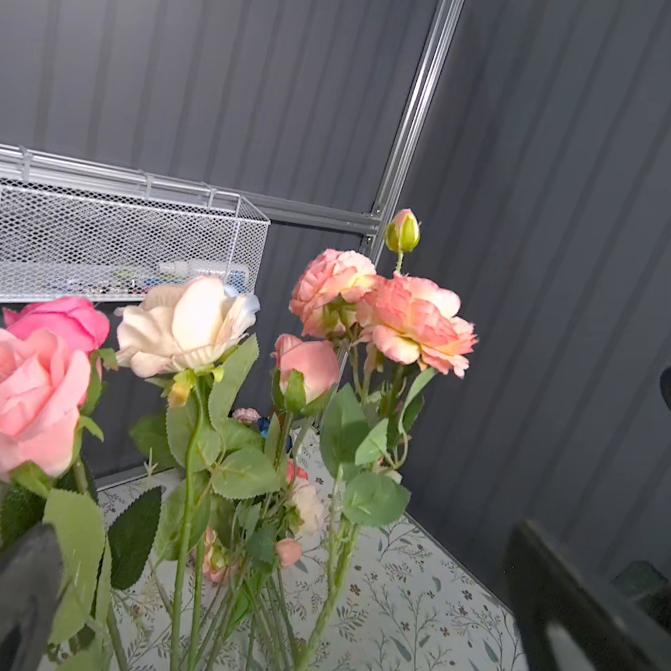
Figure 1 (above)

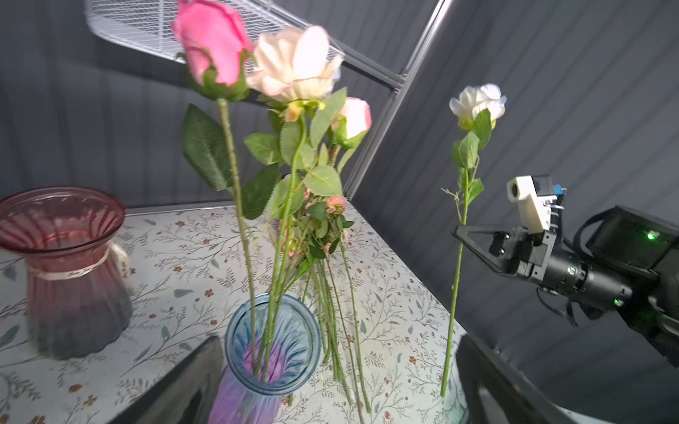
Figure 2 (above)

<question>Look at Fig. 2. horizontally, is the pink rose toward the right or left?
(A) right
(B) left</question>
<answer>B</answer>
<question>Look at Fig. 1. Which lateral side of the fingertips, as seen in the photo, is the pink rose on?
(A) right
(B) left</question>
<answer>B</answer>
